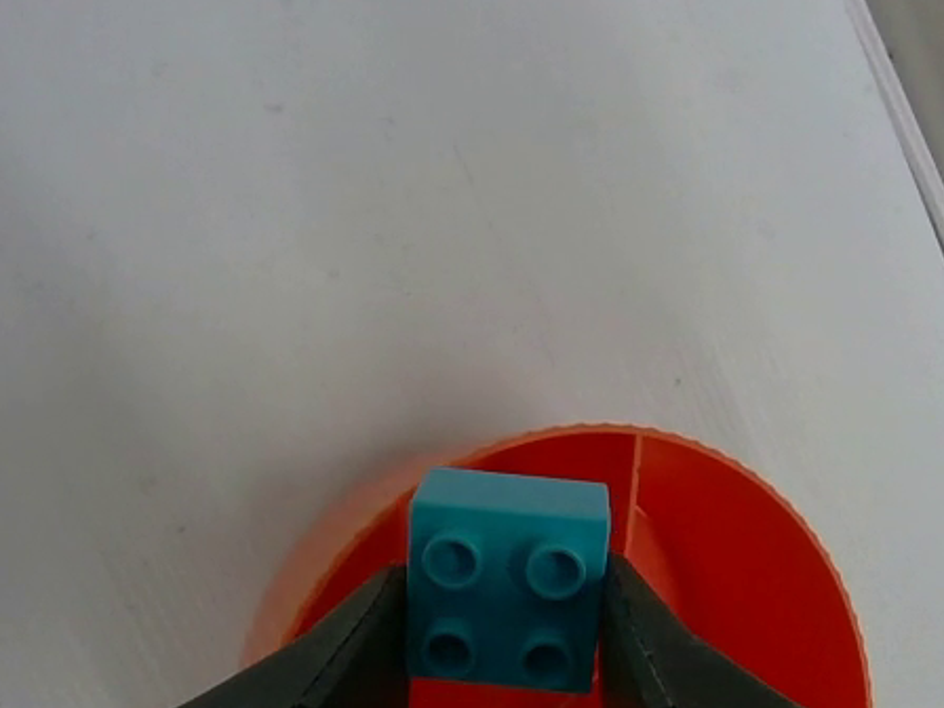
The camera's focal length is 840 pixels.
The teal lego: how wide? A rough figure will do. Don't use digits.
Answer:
three centimetres
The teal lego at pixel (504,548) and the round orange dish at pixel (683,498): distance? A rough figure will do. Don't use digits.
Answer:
ten centimetres
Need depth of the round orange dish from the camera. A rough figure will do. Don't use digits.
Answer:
twenty-two centimetres
